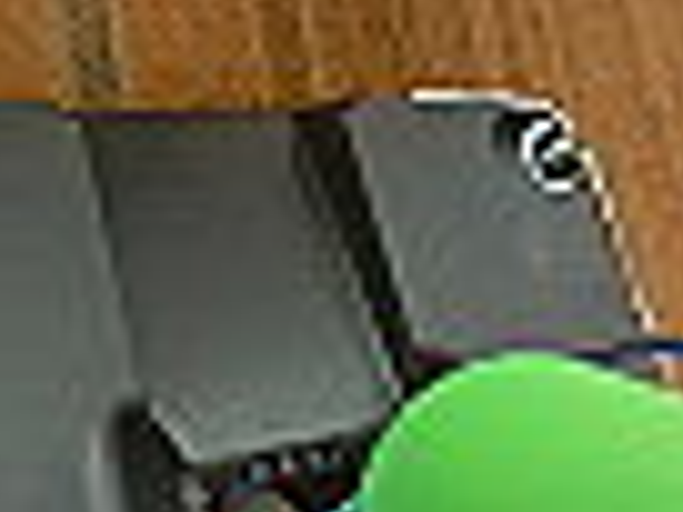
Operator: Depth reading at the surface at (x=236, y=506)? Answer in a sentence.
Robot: From the lens, the surface at (x=236, y=506) is about 443 mm away.
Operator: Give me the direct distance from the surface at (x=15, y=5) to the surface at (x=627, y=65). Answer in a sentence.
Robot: The surface at (x=627, y=65) lies at a distance from the surface at (x=15, y=5) of about 798 mm.
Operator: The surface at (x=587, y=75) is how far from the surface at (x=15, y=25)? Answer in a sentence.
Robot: The distance separating the surface at (x=15, y=25) and the surface at (x=587, y=75) is roughly 721 mm.
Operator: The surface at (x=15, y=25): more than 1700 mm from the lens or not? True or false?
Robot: False.
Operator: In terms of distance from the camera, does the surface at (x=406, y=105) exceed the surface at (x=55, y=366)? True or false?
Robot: True.
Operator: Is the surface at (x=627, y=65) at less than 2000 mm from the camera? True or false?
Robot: True.
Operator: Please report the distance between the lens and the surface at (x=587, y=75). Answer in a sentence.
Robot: In camera coordinates, the surface at (x=587, y=75) has a depth of 1204 mm.
